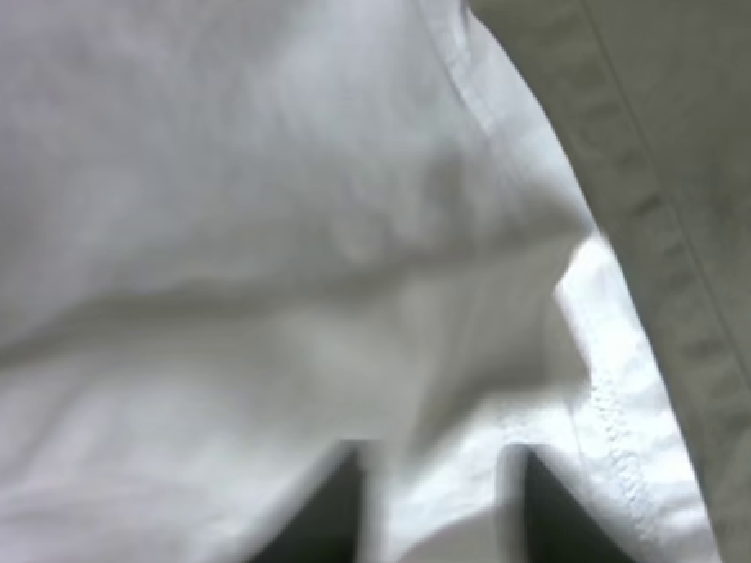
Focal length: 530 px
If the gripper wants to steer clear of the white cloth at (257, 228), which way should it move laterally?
right
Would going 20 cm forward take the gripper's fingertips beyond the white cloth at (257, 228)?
yes
